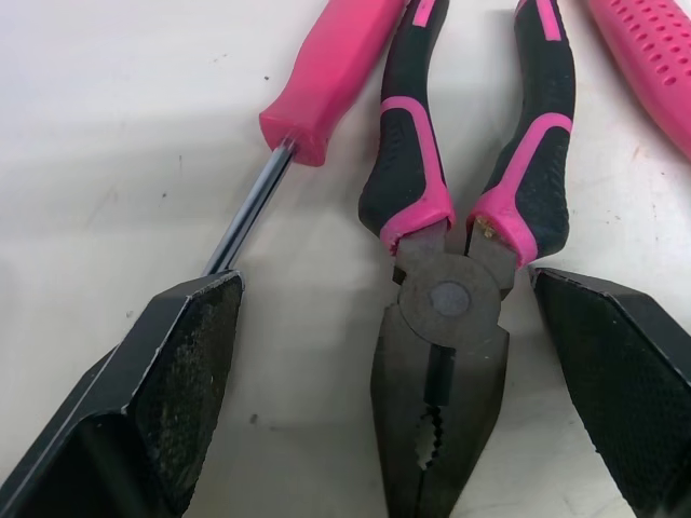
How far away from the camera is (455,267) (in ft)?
0.273

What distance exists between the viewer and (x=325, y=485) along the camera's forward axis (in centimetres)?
8.6

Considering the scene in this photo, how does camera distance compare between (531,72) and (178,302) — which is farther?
(531,72)

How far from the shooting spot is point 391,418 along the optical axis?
0.075 m

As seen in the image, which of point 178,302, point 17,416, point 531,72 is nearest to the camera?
point 178,302

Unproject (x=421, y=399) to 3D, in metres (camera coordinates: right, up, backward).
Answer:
(0.014, -0.025, -0.075)

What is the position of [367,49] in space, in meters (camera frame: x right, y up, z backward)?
(0.006, 0.061, -0.121)

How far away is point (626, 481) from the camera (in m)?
0.067

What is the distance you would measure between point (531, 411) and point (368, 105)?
0.320ft

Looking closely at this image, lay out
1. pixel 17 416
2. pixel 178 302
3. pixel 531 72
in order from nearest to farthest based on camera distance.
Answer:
pixel 178 302
pixel 17 416
pixel 531 72

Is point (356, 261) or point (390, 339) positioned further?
point (356, 261)

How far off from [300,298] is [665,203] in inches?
4.04

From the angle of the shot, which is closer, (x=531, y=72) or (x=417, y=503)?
(x=417, y=503)

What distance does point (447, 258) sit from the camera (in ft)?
0.276

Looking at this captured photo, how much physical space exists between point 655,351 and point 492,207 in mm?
40

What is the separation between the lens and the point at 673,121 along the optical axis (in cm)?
11.5

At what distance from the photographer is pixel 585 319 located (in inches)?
3.14

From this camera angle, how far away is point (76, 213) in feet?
0.390

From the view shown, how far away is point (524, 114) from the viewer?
106mm

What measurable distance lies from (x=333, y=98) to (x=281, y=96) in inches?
0.55

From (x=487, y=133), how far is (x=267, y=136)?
0.064 meters

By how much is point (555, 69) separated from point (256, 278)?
95 millimetres

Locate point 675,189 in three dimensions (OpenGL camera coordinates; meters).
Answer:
(0.092, 0.019, -0.116)
